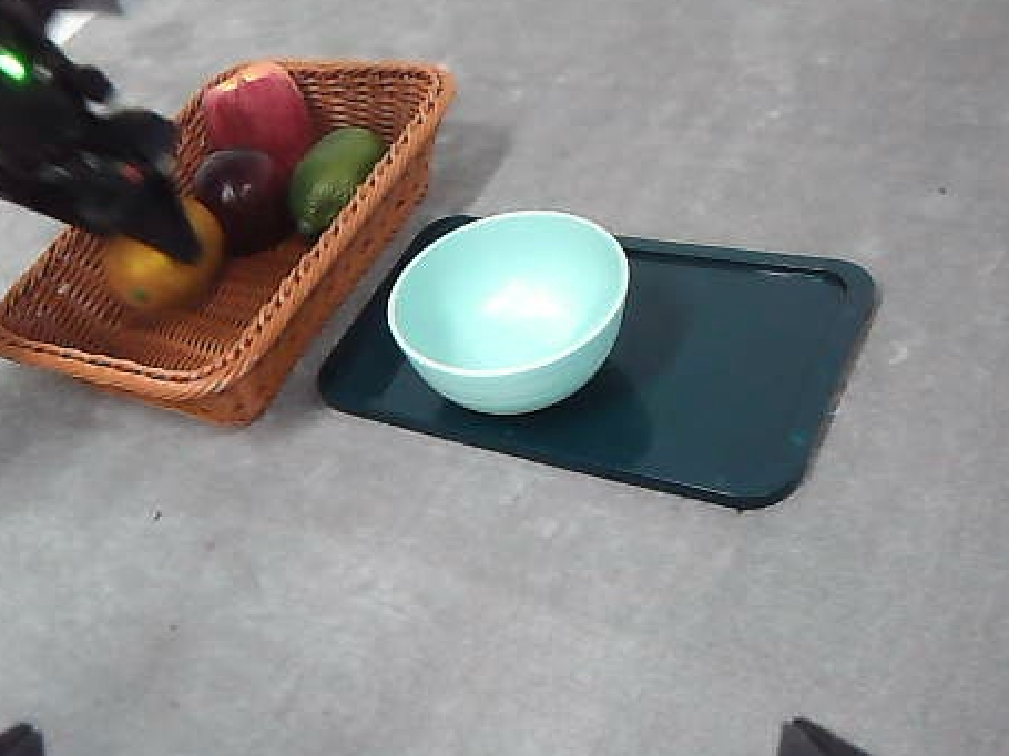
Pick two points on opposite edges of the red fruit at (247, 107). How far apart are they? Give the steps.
True size ≈ 7.7 cm
Edges: (204, 92), (314, 132)
Size in pixels = √((314 − 204)² + (132 − 92)²) = 117 px
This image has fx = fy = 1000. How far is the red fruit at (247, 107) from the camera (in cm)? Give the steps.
Distance = focal length × true size / size in pixels = 1000 × 7.7 / 117 = 65.8 cm
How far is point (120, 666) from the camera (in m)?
0.48
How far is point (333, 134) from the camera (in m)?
0.62
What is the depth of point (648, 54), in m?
0.69
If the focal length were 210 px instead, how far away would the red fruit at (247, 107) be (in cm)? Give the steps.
Distance = focal length × true size / size in pixels = 210 × 7.7 / 117 = 13.8 cm
